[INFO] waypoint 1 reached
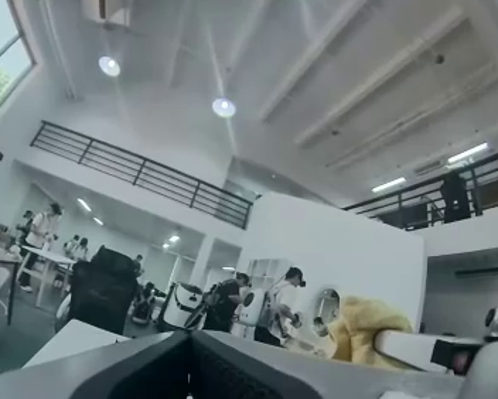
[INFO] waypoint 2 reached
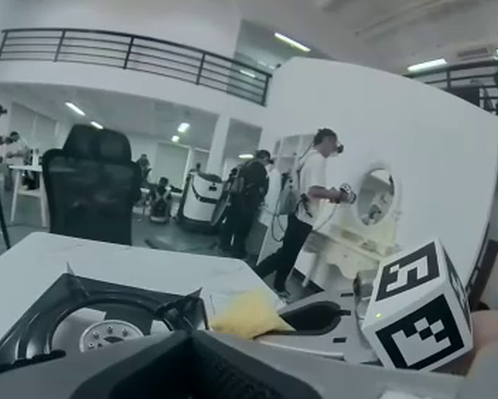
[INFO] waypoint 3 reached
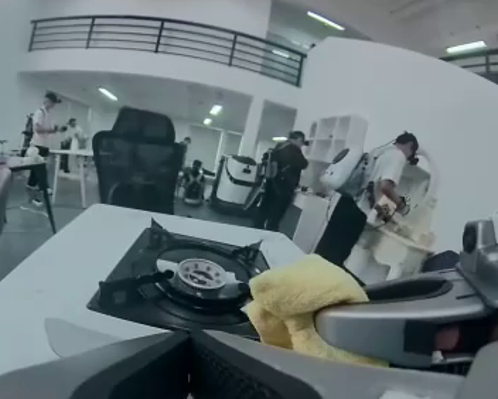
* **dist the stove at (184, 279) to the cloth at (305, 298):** 0.15 meters.
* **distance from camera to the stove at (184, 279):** 0.24 meters.
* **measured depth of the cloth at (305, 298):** 0.14 meters.
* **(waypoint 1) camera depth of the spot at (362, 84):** 5.00 meters.
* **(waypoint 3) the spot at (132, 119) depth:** 0.99 meters.
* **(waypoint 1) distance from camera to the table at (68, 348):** 0.46 meters.
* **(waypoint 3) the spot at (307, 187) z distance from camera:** 3.23 meters.
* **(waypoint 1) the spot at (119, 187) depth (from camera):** 4.33 meters.
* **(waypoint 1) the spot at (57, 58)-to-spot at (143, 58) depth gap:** 1.37 meters.
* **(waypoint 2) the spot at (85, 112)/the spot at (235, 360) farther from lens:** The spot at (85, 112).
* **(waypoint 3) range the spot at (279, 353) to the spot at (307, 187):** 3.27 meters.
